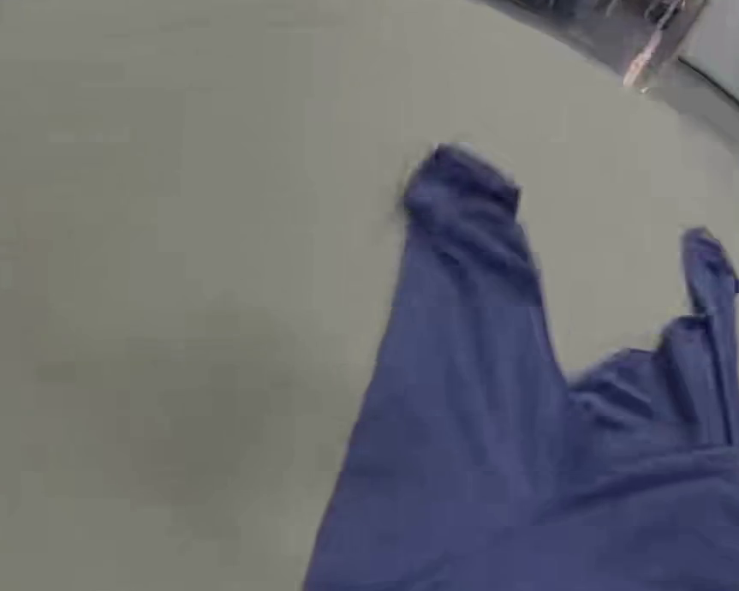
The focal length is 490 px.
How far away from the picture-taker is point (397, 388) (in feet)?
1.102

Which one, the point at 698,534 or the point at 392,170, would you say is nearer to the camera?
the point at 698,534

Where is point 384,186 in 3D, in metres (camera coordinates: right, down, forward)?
(0.013, -0.106, 0.466)

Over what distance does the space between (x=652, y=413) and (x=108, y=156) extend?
1.789 ft

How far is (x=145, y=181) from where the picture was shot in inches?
14.86

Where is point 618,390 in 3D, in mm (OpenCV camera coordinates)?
(226, 81, 397)

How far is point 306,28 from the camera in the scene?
0.680 meters

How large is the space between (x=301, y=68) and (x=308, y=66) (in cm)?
1.4

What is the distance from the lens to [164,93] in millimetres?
465

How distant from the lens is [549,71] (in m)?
0.995

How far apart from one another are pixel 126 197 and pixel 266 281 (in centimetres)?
14.0

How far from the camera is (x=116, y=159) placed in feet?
1.260

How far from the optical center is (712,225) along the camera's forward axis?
0.774m

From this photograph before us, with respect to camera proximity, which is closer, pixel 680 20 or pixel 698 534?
pixel 698 534

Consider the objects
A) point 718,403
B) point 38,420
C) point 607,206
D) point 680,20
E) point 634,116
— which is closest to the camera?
point 38,420

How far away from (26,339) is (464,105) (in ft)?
1.984

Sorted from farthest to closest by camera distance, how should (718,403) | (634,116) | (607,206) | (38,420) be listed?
(634,116) → (607,206) → (718,403) → (38,420)

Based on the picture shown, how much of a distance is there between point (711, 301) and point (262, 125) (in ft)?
2.004

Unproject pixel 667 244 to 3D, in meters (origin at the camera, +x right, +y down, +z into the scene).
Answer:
(0.429, -0.086, 0.624)

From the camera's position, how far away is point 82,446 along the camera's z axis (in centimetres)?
24.8

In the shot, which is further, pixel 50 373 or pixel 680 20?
pixel 680 20

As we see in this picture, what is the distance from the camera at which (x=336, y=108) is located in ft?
1.763

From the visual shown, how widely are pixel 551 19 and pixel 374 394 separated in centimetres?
495.2
